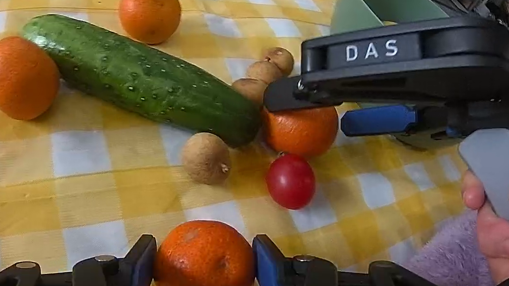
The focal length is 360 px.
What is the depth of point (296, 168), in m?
0.19
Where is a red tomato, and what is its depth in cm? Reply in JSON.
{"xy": [290, 181], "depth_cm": 19.0}
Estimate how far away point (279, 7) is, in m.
0.33
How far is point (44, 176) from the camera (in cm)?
16.6
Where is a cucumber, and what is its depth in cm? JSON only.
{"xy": [138, 79], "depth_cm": 18.1}
